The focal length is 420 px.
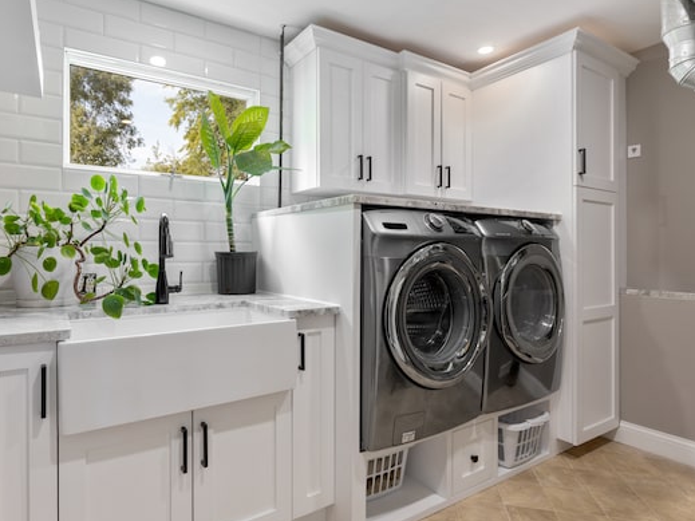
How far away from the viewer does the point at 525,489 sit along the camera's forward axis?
86.3 inches

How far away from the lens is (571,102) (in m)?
2.45

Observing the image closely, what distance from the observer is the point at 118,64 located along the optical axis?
205cm

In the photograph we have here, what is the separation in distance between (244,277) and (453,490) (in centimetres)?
143

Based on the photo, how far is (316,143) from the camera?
236 centimetres

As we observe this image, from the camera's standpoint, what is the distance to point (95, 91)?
203cm

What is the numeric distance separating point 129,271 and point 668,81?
3.25 metres

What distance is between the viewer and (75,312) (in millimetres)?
1605

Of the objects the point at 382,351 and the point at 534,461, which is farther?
the point at 534,461

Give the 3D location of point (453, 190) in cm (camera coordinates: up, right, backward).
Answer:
(47, 71, -292)

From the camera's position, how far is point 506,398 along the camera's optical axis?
2.14m

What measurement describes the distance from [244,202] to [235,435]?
136 cm

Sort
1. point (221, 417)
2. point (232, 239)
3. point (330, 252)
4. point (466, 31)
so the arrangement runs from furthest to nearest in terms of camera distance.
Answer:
point (466, 31)
point (232, 239)
point (330, 252)
point (221, 417)

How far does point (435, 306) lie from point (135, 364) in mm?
1302

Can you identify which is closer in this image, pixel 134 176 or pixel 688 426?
pixel 134 176

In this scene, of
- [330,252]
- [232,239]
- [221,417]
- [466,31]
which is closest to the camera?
[221,417]

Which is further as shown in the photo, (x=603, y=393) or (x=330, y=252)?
(x=603, y=393)

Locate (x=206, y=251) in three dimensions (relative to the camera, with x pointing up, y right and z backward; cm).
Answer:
(5, -78, -228)

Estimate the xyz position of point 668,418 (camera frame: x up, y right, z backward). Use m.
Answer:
(-0.90, 1.83, -2.58)

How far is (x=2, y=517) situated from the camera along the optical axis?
1.09 m

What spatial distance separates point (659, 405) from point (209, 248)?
9.02 ft

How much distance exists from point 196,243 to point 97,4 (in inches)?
49.1

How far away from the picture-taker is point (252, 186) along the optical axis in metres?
2.45
